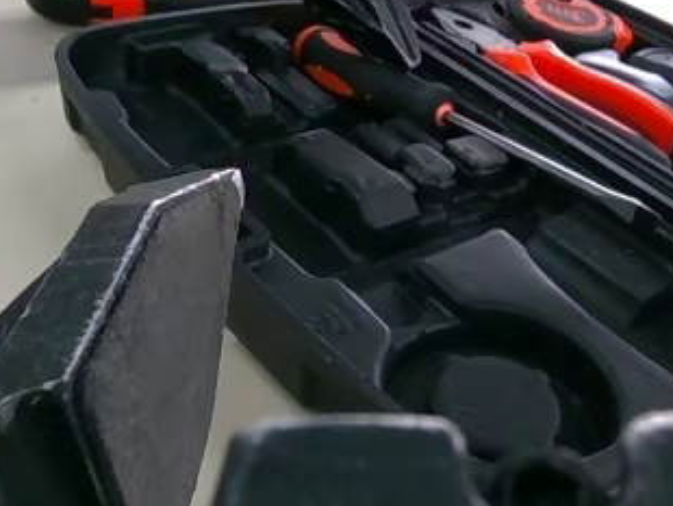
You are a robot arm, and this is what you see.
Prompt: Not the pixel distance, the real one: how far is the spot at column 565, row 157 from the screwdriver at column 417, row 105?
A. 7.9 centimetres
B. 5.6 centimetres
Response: B

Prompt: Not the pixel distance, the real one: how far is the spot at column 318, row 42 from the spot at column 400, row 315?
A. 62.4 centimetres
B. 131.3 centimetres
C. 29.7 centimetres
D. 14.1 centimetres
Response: D

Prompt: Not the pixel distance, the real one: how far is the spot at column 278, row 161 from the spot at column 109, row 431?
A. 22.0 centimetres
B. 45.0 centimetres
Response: A

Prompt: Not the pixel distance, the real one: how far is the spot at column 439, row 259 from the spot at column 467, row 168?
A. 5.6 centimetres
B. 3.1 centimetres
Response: A

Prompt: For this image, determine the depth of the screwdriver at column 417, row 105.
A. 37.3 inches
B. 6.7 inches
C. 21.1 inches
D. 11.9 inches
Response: D

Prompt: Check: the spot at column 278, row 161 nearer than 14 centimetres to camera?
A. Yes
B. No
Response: B

